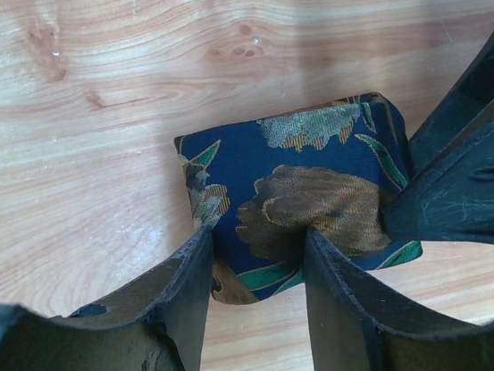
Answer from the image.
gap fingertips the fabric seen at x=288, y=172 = 2.8 cm
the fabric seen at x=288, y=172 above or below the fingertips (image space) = above
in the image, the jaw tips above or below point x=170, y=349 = above
